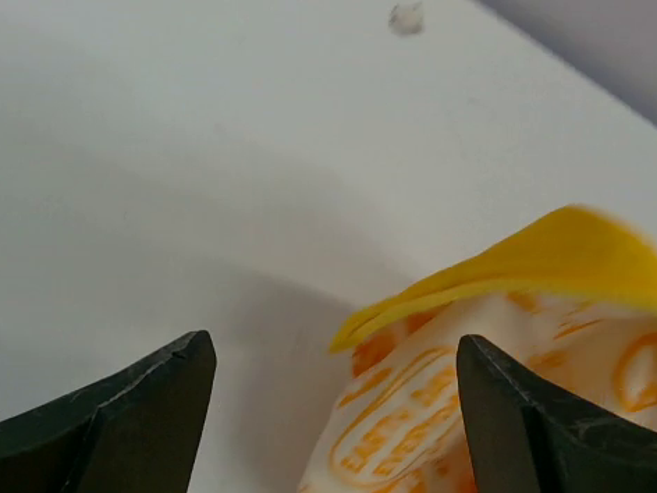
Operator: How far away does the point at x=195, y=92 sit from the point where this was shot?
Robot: 30.4 centimeters
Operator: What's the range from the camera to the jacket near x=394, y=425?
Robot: 19.0 centimeters
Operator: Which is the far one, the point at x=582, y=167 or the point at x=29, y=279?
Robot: The point at x=582, y=167
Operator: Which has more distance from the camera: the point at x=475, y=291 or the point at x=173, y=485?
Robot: The point at x=475, y=291
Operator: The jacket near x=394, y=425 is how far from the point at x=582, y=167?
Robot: 30.8 centimeters
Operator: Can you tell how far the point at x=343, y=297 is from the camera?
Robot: 30.9 centimeters
